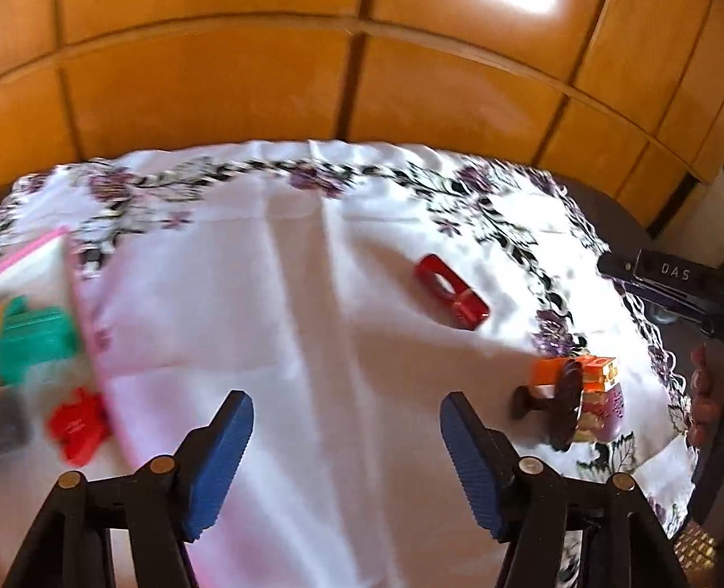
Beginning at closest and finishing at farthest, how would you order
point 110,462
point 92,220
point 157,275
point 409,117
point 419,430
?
point 110,462, point 419,430, point 157,275, point 92,220, point 409,117

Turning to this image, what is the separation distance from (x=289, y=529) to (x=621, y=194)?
101.3 centimetres

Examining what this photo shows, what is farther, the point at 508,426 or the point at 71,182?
the point at 71,182

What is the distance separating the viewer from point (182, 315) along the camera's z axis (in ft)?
0.69

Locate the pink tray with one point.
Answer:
[43, 276]

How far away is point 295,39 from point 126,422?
42.1 centimetres

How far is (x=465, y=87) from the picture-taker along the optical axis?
424mm

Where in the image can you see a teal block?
[34,342]

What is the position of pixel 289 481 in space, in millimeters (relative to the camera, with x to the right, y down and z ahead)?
(-38, 101, 162)

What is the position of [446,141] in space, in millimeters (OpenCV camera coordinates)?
(137, -243, 499)

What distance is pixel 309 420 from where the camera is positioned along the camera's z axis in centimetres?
18.8

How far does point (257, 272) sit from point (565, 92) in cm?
59.4

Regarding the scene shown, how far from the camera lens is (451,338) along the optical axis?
0.25 meters

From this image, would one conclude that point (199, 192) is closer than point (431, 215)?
Yes

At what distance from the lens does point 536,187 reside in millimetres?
453

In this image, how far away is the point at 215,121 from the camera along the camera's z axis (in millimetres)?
377

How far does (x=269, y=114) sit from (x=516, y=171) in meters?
0.37

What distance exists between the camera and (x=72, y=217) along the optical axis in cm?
24.2

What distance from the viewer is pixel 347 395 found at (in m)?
0.20

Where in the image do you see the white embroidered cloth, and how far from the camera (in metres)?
[293,305], 0.237 metres
